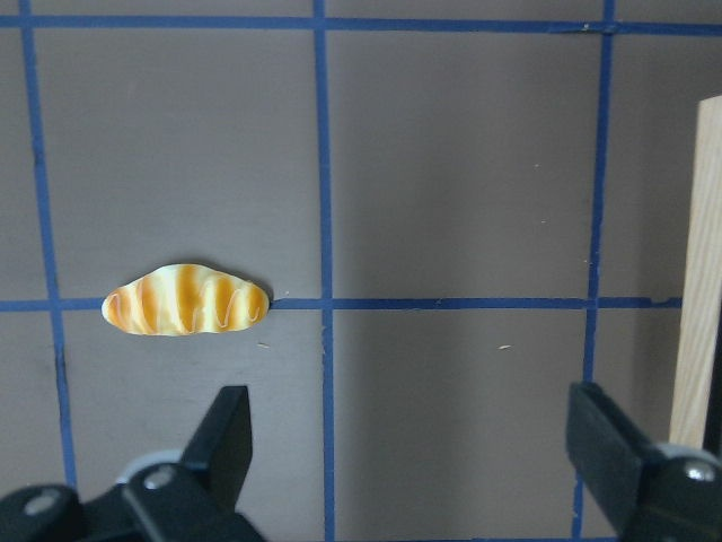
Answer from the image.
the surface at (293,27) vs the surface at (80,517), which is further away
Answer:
Comparing how far the surface at (293,27) and the surface at (80,517) are from the camera, the farther is the surface at (293,27).
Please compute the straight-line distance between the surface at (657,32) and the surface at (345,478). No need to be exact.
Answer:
The actual distance between the surface at (657,32) and the surface at (345,478) is close to 482 mm.
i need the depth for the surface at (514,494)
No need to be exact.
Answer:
The depth of the surface at (514,494) is 508 mm.
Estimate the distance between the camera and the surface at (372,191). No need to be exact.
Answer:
The surface at (372,191) sits 458 mm from the camera.
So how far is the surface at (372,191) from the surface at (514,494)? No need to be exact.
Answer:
The surface at (514,494) lies at a distance from the surface at (372,191) of about 319 mm.
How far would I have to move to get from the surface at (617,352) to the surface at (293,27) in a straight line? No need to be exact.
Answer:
The actual distance between the surface at (617,352) and the surface at (293,27) is close to 405 mm.
